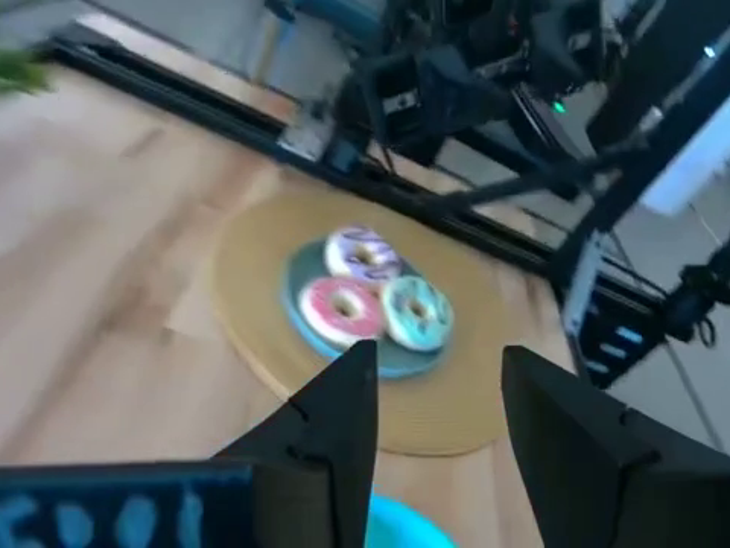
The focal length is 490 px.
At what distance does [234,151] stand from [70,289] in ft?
1.08

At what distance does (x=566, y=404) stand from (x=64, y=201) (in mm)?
512

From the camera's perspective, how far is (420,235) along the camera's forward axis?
74.5 centimetres

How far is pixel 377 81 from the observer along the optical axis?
35.9 centimetres

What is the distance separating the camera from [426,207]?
763mm

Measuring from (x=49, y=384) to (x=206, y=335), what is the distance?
12.0cm

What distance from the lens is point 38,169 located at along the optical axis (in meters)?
0.49

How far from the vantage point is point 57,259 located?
0.42 meters

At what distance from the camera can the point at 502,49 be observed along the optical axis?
0.36 m

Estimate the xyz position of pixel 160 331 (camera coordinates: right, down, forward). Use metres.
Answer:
(-0.169, 0.047, 0.421)

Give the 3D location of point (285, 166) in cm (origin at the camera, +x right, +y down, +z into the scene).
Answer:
(-11.1, -15.1, 70.6)

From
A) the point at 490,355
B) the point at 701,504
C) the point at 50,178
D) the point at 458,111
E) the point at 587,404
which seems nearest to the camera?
the point at 701,504

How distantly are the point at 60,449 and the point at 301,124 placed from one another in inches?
18.84

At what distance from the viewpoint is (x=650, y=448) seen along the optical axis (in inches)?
2.39

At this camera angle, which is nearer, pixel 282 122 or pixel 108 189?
pixel 108 189

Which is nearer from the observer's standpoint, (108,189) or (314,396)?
(314,396)

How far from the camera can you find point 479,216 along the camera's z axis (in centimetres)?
78.4
